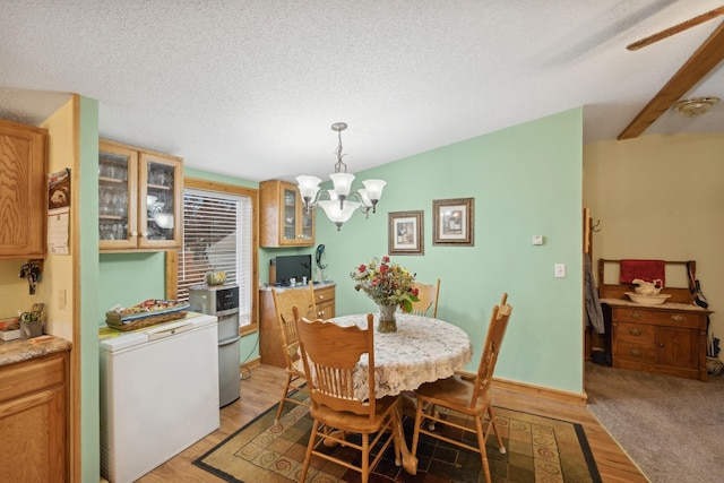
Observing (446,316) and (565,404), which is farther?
(446,316)

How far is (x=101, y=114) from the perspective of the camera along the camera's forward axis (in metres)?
1.96

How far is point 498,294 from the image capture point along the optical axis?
328 cm

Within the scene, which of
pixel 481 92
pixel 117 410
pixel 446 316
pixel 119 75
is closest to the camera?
pixel 119 75

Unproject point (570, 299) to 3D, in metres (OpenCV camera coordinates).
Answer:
(1.91, 0.53, 2.96)

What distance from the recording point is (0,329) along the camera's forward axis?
1858mm

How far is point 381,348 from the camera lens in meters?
2.04

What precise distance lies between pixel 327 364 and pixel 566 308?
2421 mm

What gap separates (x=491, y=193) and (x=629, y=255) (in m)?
2.11

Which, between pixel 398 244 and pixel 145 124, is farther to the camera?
pixel 398 244

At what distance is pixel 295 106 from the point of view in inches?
87.0

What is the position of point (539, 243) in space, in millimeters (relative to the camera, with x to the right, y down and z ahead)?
(1682, 21, 3068)

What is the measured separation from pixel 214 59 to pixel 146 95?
1.77 ft

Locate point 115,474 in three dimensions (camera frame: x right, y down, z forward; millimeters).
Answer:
(-1438, 1362, 1888)

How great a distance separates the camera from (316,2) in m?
1.36

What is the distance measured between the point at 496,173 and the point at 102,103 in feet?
10.4

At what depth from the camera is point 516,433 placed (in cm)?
241

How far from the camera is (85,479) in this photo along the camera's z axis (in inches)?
69.7

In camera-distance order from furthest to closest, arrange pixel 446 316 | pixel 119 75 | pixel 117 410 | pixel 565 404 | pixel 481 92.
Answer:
pixel 446 316, pixel 565 404, pixel 481 92, pixel 117 410, pixel 119 75

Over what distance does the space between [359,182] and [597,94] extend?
8.31 ft

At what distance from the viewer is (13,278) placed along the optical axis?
202cm

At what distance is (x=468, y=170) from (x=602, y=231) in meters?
2.05
